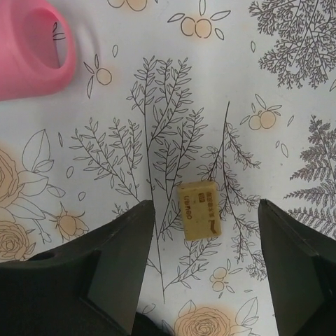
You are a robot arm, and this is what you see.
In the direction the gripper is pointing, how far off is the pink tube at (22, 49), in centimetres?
2.2 cm.
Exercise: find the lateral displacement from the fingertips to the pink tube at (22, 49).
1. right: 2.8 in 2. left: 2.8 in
2. left: 2.8 in
